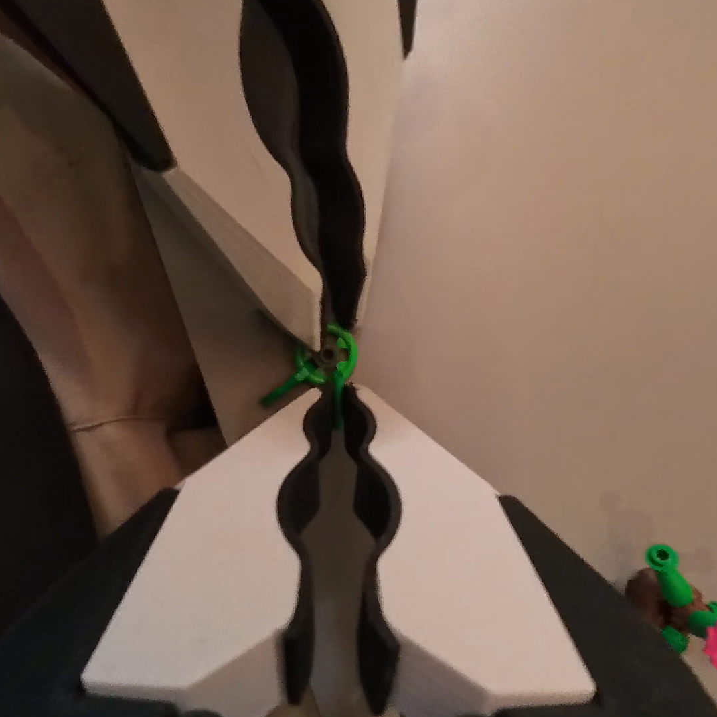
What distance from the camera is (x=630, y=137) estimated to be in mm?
173

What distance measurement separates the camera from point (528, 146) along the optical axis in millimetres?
172

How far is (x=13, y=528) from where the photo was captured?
0.483ft

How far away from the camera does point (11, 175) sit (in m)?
0.18

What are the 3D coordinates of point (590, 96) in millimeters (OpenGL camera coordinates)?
(67, 75, -174)

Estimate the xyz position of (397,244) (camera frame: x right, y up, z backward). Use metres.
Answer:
(0.011, 0.032, -0.169)

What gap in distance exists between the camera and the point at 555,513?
165 mm

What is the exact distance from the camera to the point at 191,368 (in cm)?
17.7

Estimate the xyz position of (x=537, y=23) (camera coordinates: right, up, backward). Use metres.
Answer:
(0.051, 0.095, -0.175)

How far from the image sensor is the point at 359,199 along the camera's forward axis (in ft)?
0.44

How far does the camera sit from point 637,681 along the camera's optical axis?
0.06 metres

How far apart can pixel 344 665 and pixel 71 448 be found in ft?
0.37

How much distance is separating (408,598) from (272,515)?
1.05 inches

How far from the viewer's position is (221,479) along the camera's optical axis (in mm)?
95
